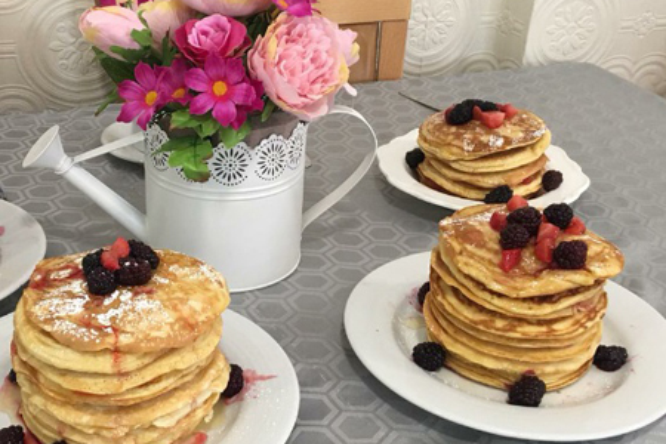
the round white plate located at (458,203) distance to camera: 124 centimetres
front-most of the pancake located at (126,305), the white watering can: the pancake
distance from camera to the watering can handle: 114 centimetres
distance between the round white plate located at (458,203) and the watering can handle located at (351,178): 14 centimetres
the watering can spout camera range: 109 centimetres
